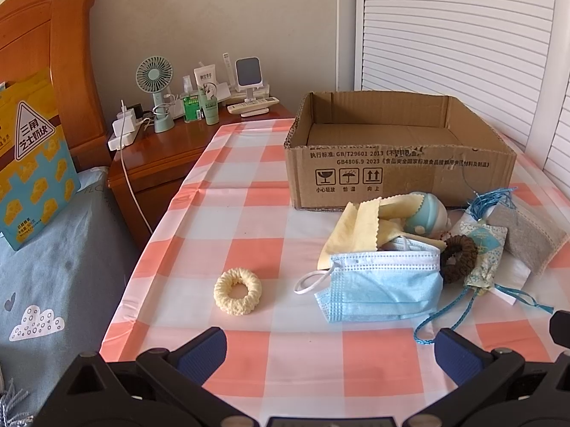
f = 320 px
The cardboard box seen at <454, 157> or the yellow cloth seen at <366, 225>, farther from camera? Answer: the cardboard box
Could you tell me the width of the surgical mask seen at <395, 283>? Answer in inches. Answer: 2.1 in
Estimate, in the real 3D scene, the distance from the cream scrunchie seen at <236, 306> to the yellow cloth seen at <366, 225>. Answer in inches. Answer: 5.0 in
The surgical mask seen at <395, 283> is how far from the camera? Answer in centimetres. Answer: 24.0 cm
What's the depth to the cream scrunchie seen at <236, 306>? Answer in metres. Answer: 0.248 m
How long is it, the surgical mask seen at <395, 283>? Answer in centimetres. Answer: 9.5 cm
